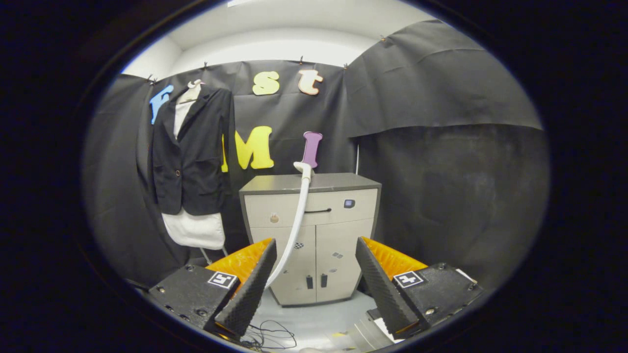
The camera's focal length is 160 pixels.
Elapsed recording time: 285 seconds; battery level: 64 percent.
Estimate the camera's range to the cabinet at (314, 235). Measure in centimetres. 56.4 centimeters
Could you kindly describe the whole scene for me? A light-coloured cabinet with a dark top stands in front of black curtains, with a long white curved object in front of it. A dark jacket hangs on the left, and colourful letters decorate the curtain behind. Two gripper jaws with black and orange parts are visible at the bottom of the view.
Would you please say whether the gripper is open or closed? The gripper is open, with a gap between its two jaws.
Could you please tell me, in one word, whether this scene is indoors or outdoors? Indoors
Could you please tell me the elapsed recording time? 285 seconds
